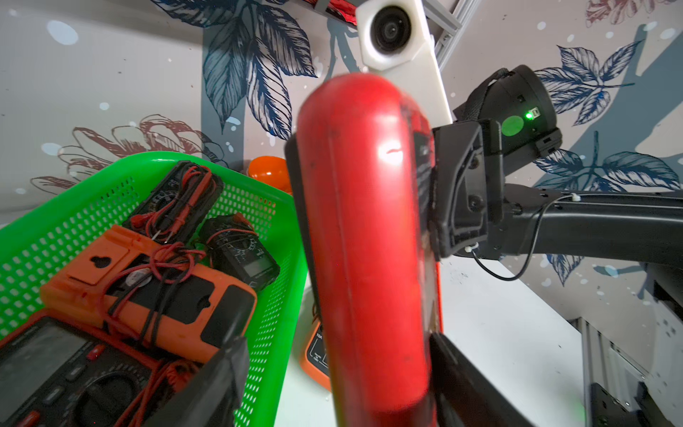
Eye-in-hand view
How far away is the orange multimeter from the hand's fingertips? 22.7 cm, roughly.
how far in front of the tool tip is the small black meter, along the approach 20.9 cm or so.
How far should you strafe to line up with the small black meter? It comes to 13.6 cm left.
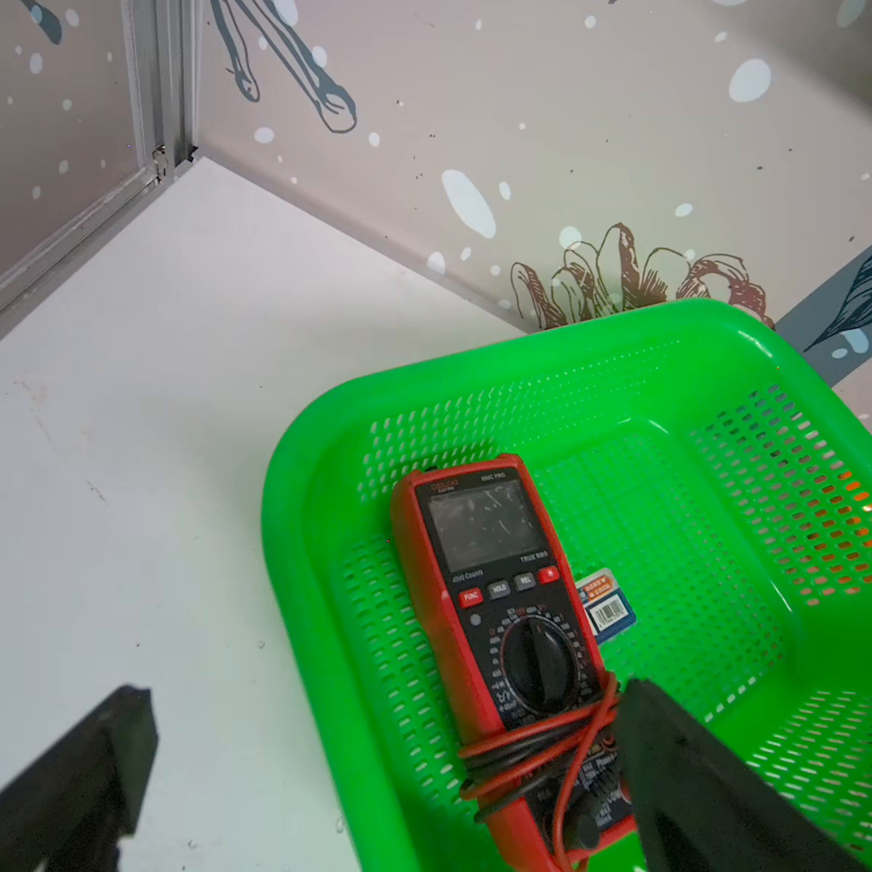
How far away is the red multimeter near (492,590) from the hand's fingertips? 15.9 cm, roughly.
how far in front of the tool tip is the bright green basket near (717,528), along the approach 23.3 cm or so.
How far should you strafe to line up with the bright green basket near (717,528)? It comes to 24.9 cm right.
